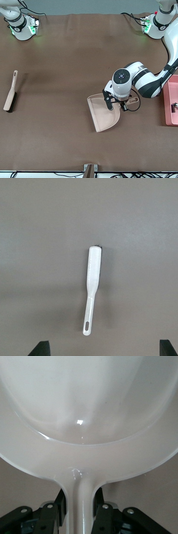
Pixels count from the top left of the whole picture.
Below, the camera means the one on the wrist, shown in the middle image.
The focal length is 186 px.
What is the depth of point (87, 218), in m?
0.608
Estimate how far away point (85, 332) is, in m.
0.567
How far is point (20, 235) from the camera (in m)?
0.611
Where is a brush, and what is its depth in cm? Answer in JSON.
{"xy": [92, 281], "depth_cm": 58.9}
